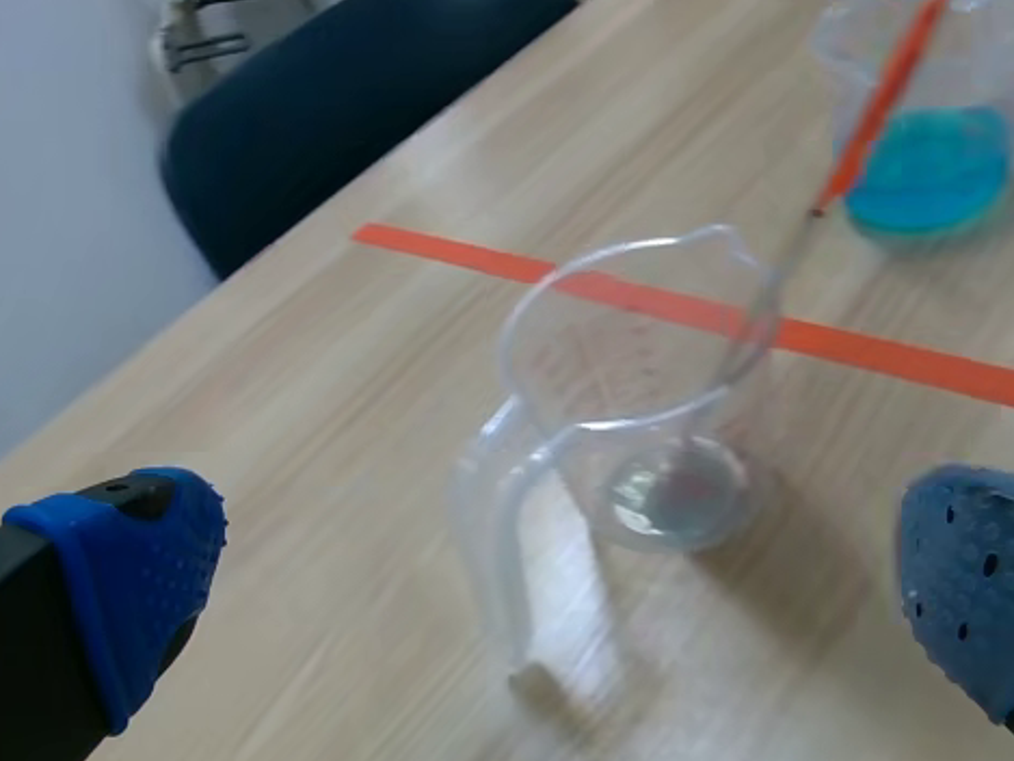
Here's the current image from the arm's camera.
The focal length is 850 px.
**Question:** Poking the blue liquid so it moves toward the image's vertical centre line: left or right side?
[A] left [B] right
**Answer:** [B]

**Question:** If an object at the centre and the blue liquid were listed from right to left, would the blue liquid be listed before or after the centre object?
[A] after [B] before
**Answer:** [B]

